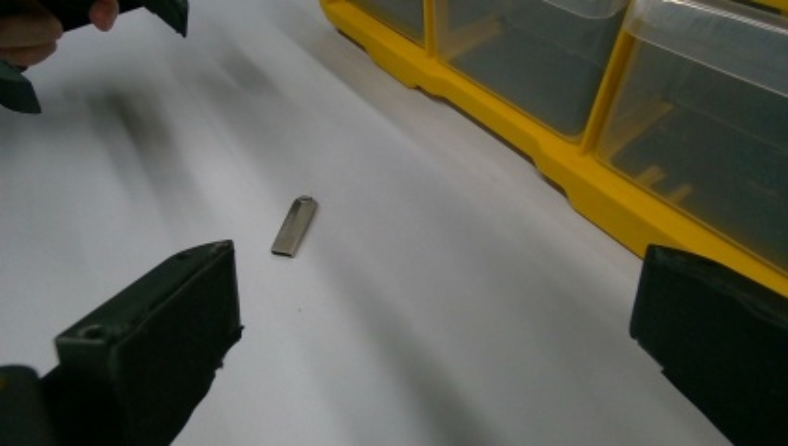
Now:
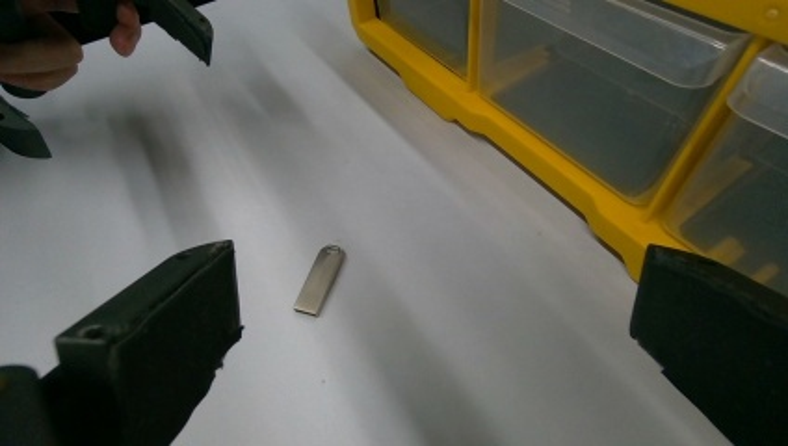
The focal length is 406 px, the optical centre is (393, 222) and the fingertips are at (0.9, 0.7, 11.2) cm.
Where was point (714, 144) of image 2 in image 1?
[626, 73]
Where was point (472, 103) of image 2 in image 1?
[431, 67]
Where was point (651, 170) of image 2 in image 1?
[584, 110]
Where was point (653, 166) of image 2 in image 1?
[585, 106]
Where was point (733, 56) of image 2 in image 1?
out of view
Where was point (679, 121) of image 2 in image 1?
[601, 66]
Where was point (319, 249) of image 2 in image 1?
[293, 201]
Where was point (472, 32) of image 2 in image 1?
[427, 3]
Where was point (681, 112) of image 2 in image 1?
[600, 56]
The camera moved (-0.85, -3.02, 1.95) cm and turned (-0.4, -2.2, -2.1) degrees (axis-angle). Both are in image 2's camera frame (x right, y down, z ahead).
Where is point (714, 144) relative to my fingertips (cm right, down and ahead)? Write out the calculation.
In image 1: (626, 73)
Lens distortion: small
With the camera's turn undone = (626, 73) rotated by (0.4, 2.2, 2.1) degrees = (653, 75)
Parallax in y = 75 - 144 = -69 px
Pixels from centre = 75 - 222 = -147 px
Depth = (focal length × move down - pixels from centre × move ahead) / parallax = (406 × (-3.02) - (-147) × 1.95) / (-69) = (-1226.12 - (-286.65)) / (-69) = -939.47 / (-69) = 13.6 cm
Right of the camera ≈ 10.9 cm
Down from the camera ≈ -2.7 cm
Offset = (right, down, depth) - fingertips = (10.9, -2.7, 13.6) - (0.9, 0.7, 11.2) = (10.0, -3.4, 2.4) cm
Is that point where the fingertips would close? no
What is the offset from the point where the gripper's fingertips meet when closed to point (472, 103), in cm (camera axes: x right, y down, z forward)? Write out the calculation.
In image 1: (431, 67)
Lens distortion: small
With the camera's turn undone = (431, 67) rotated by (0.4, 2.2, 2.1) degrees = (453, 65)
Parallax in y = 65 - 103 = -38 px
Pixels from centre = 65 - 222 = -157 px
Depth = (focal length × move down - pixels from centre × move ahead) / parallax = (406 × (-3.02) - (-157) × 1.95) / (-38) = (-1226.12 - (-306.15)) / (-38) = -919.97 / (-38) = 24.2 cm
Right of the camera = (x - centre x) × depth / focal length = (472 - 393) × 24.2 / 406 = 4.7 cm
Down from the camera = (y - centre y) × depth / focal length = (103 - 222) × 24.2 / 406 = -7.1 cm
Offset = (right, down, depth) - fingertips = (4.7, -7.1, 24.2) - (0.9, 0.7, 11.2) = (3.8, -7.8, 13.0) cm
Is that point where the fingertips would close? no
